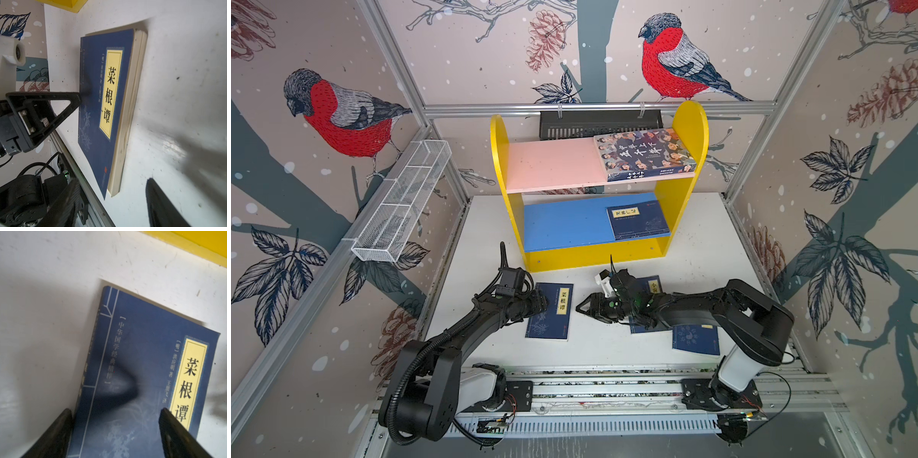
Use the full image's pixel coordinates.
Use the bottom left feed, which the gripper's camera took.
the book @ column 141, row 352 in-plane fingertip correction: Right: 2.2 centimeters and up: 3.3 centimeters.
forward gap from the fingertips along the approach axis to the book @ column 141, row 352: 2.8 centimeters.
